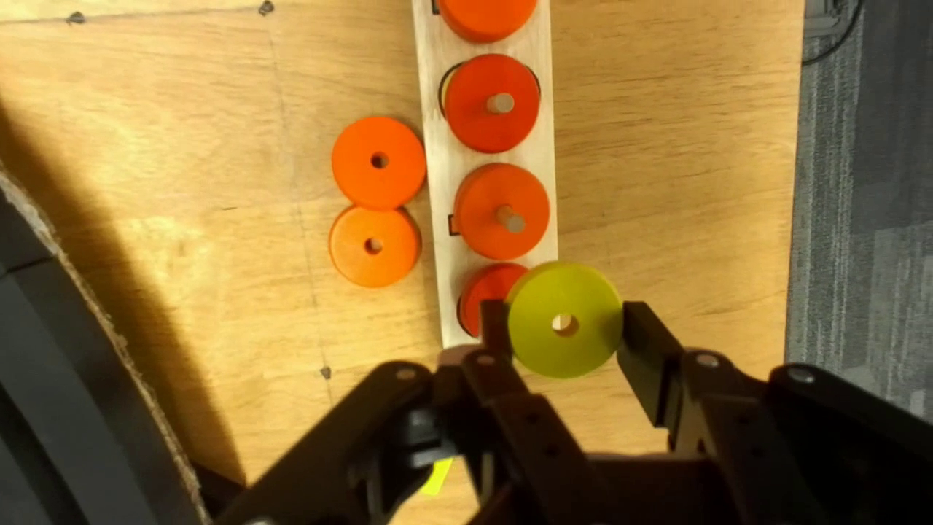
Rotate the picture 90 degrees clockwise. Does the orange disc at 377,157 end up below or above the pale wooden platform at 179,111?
below

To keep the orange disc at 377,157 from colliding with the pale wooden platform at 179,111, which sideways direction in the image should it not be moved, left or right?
left

